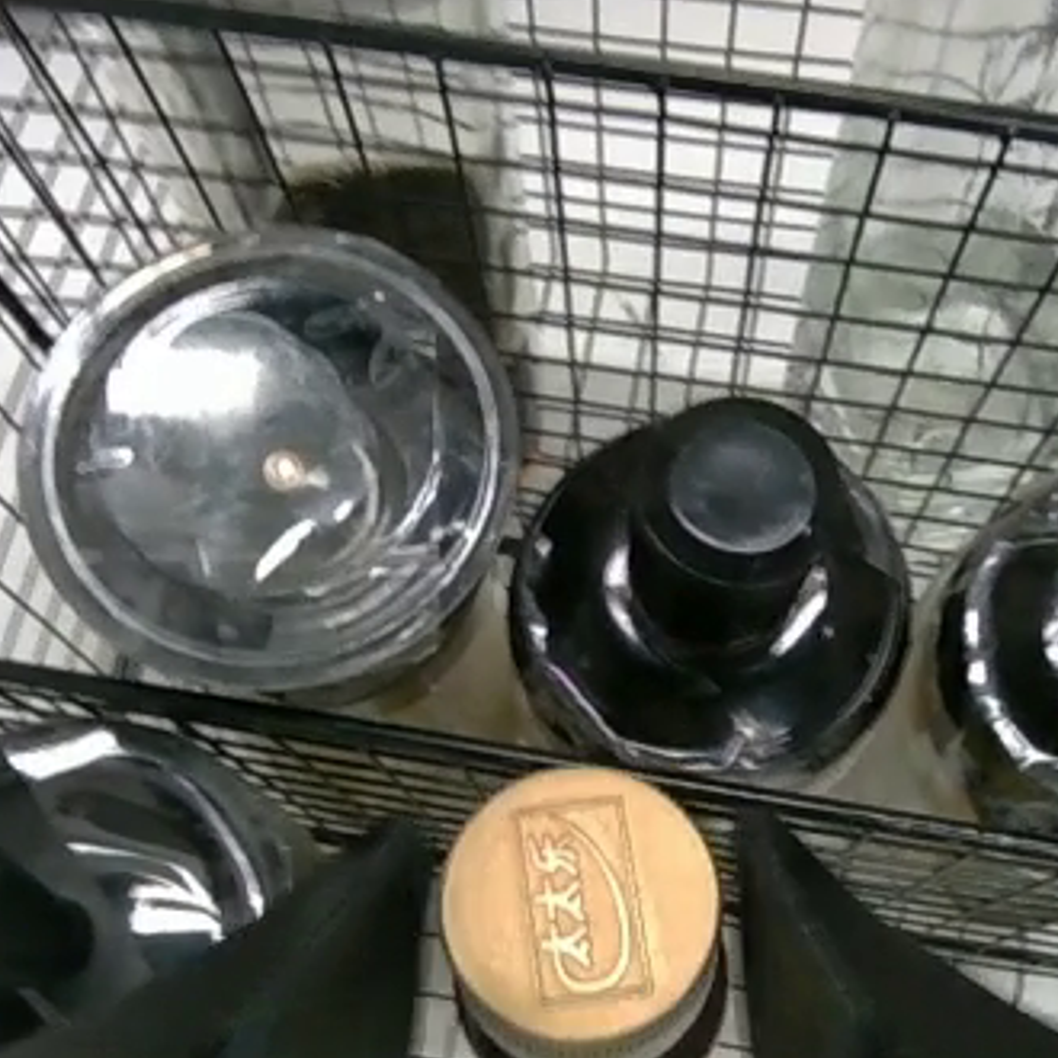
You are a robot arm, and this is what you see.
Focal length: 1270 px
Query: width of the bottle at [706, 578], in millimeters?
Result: around 54mm
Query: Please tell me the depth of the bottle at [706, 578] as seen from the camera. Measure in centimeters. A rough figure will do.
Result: around 15cm
